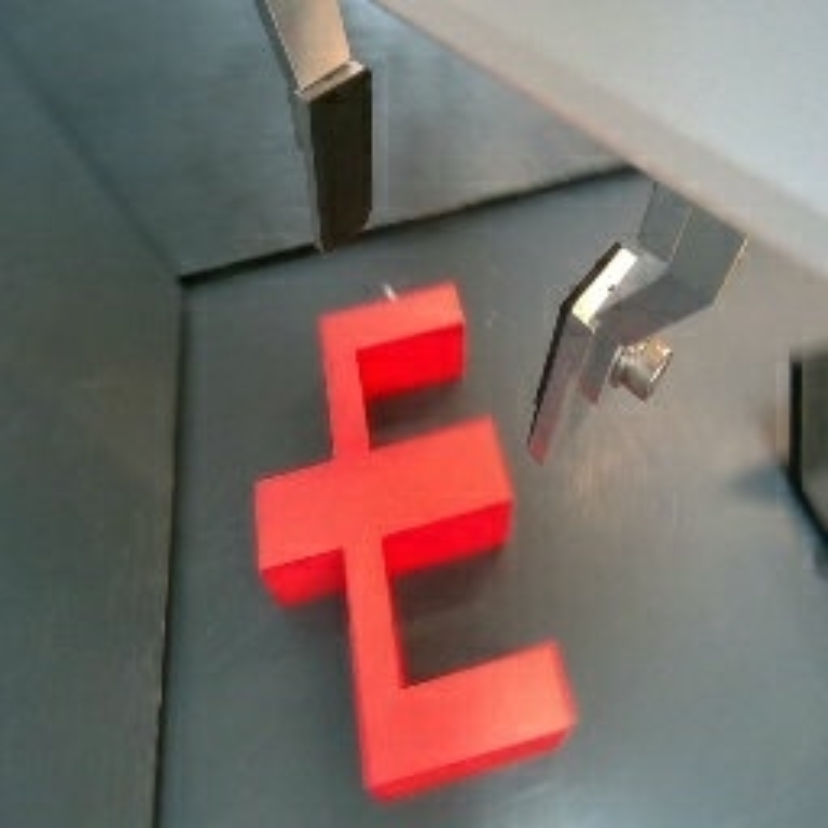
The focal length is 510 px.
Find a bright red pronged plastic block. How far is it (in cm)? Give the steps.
Position in the image: (360, 519)
Endpoints: (270, 582), (509, 514)
Apparent size = sqrt((509 - 270)^2 + (582 - 514)^2) = 248 px
Physical size: about 9.8 cm
Distance = focal length * physical size / apparent size = 510 * 9.8 / 248 = 20.2 cm
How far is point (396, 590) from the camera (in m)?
0.215
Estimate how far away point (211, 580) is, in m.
0.223
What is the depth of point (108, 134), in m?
0.287
